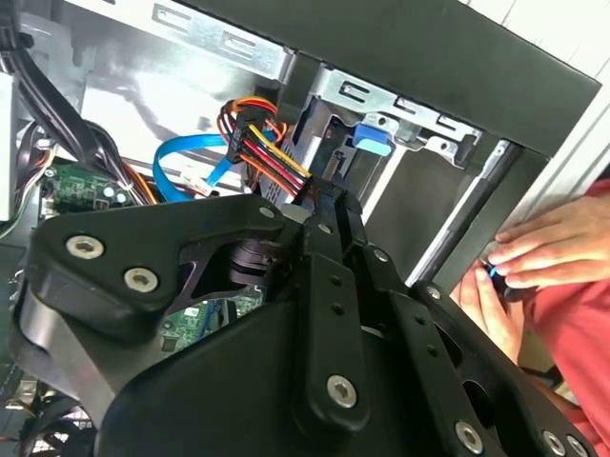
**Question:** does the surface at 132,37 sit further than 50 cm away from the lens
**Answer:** no

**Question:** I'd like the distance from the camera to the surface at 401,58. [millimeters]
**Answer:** approx. 140 mm

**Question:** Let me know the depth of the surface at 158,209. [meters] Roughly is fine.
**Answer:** approx. 0.09 m

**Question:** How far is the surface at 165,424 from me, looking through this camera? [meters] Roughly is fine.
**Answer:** approx. 0.05 m

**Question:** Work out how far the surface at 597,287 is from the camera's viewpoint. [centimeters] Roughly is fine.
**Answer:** approx. 58 cm

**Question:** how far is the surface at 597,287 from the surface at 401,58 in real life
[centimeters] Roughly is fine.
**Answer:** approx. 62 cm

